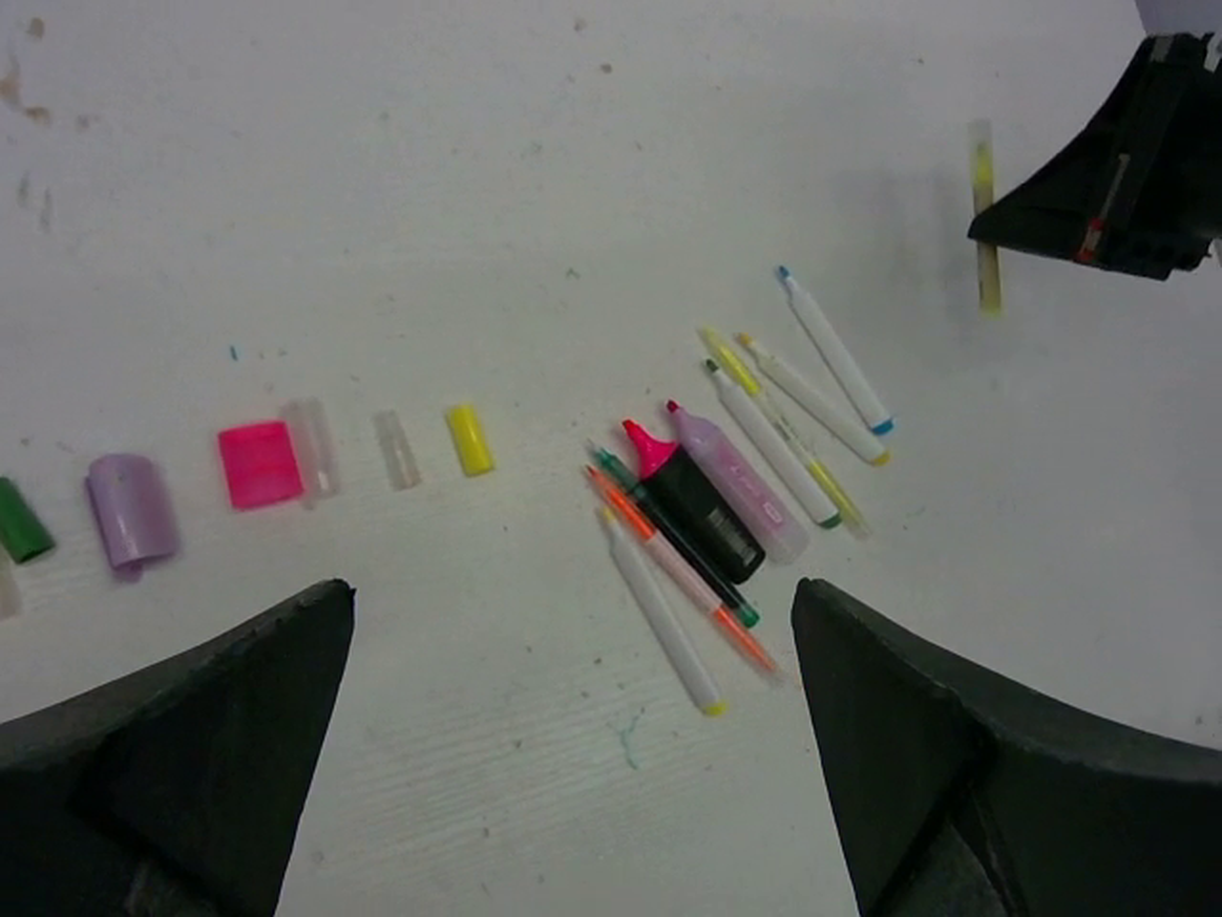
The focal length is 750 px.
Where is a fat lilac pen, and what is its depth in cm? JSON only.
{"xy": [741, 484], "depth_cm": 37.2}
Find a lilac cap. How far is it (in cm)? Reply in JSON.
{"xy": [128, 511], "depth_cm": 26.3}
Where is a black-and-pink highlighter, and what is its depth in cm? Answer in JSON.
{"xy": [692, 512], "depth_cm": 35.8}
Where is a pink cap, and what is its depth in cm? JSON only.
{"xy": [260, 465], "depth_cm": 29.0}
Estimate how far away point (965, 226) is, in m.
0.494
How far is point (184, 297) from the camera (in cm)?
30.1
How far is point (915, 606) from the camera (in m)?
0.419
